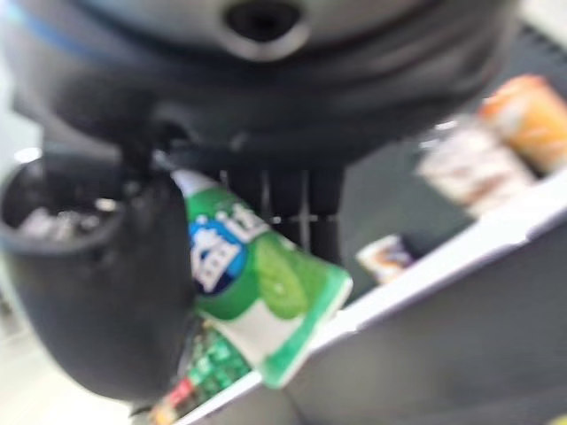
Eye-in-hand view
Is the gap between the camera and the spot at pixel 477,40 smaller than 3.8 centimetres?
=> nope
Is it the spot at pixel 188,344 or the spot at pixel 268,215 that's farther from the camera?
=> the spot at pixel 268,215
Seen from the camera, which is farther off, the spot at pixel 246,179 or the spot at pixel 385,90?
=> the spot at pixel 246,179
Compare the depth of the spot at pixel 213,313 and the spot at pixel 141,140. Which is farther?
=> the spot at pixel 213,313
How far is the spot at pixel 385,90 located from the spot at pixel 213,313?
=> approx. 8.2 centimetres
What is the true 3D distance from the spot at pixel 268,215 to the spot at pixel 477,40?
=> approx. 9.8 centimetres
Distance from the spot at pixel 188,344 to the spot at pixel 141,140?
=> approx. 6.2 centimetres
